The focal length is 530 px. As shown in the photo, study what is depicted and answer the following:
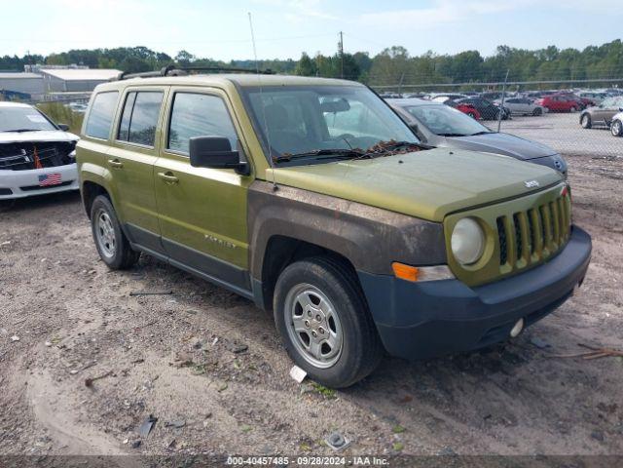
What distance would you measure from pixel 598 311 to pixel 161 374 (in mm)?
3632

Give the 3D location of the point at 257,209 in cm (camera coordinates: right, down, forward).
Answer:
(-37, -17, 361)

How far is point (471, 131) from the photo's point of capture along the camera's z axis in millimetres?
8672

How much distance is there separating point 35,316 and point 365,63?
1610 inches

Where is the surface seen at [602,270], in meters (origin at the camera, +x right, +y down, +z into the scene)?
(3.00, 0.38, 5.47)

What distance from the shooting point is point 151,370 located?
3838 mm

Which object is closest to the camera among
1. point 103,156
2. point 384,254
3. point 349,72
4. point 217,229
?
point 384,254

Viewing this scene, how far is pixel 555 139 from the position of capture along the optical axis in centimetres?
1792

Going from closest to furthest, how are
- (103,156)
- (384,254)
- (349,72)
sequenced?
(384,254) < (103,156) < (349,72)

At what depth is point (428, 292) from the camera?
2.77 meters

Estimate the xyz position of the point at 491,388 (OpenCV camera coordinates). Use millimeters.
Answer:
(1166, 1002, 3438)

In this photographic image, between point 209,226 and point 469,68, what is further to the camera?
point 469,68

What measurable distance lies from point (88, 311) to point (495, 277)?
12.1 feet

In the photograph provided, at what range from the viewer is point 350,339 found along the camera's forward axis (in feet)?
10.4

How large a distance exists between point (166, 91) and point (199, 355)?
7.28 feet

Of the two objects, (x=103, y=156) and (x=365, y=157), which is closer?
(x=365, y=157)

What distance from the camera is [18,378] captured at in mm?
3807

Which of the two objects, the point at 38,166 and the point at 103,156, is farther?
the point at 38,166

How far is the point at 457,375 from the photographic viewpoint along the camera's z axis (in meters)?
3.60

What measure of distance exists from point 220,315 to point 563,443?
112 inches

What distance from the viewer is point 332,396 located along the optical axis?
3.44 metres

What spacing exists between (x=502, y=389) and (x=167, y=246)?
296 centimetres

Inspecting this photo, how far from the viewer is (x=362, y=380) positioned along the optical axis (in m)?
3.57
